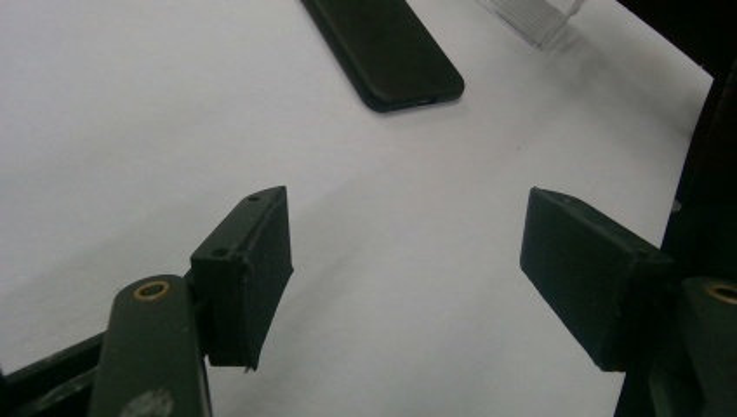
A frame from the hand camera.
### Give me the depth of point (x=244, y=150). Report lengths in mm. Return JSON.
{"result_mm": 176}

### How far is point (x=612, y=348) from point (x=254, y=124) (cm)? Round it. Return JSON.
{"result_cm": 17}

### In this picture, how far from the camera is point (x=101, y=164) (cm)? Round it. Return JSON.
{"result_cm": 15}

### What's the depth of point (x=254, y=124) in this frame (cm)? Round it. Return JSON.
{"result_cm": 18}

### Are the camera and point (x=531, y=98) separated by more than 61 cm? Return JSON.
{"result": false}

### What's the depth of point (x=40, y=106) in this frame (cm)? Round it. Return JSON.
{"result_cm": 15}

